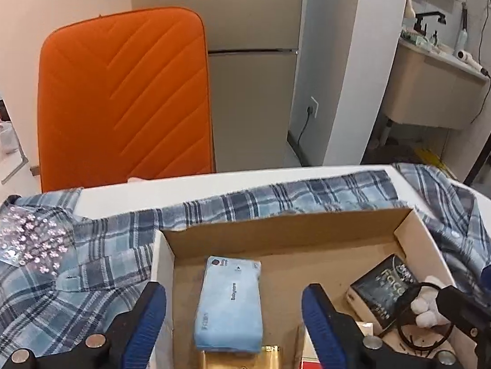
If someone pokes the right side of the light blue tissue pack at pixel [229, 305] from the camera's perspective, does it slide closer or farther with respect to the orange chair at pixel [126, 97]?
Closer.

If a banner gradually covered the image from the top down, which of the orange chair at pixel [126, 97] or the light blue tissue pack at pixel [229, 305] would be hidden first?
The orange chair.

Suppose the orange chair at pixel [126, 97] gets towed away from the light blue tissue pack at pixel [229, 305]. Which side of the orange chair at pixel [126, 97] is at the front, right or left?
Left.

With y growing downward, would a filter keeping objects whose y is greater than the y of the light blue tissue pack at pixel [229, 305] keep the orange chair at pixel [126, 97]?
No.

